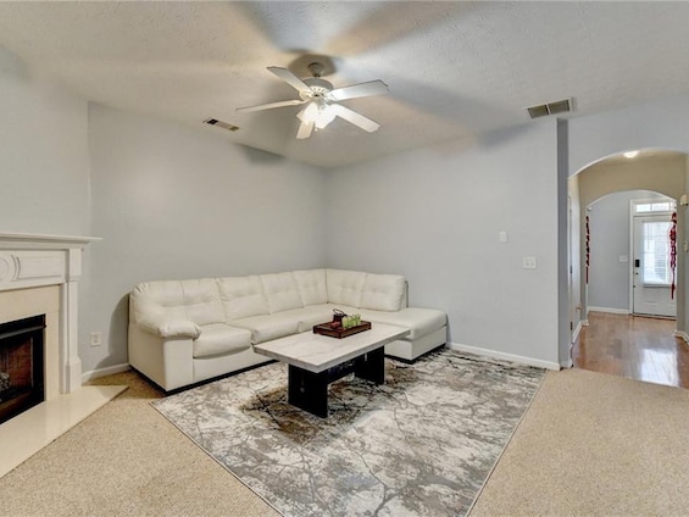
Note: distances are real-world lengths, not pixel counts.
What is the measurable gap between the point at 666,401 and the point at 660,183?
3873mm

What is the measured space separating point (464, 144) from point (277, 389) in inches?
133

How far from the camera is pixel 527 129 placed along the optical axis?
3617mm

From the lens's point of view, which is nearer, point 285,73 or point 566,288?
point 285,73

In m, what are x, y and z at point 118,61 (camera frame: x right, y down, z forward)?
(-1.62, -1.42, 2.57)

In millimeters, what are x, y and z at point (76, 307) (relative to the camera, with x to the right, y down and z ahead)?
(-2313, 428, 3094)

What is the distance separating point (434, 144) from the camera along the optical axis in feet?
14.2

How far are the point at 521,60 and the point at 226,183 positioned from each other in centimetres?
337

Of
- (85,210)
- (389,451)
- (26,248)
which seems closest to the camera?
(389,451)

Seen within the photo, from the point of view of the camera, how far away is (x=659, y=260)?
648cm

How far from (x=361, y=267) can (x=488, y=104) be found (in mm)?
2798

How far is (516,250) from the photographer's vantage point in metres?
3.75

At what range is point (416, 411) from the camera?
8.57 ft

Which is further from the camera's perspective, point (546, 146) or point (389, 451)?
point (546, 146)

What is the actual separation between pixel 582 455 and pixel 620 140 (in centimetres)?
288

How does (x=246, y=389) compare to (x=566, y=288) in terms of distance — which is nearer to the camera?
(x=246, y=389)

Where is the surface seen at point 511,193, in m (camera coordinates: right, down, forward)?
(1.84, -0.72, 3.77)

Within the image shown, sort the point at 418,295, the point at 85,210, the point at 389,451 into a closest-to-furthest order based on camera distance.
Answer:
the point at 389,451 → the point at 85,210 → the point at 418,295

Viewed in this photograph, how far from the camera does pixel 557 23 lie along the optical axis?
6.66ft

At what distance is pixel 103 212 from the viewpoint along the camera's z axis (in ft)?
11.2

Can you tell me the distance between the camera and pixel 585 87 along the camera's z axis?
9.16 feet

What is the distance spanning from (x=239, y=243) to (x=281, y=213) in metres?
0.79

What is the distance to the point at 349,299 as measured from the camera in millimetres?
4918
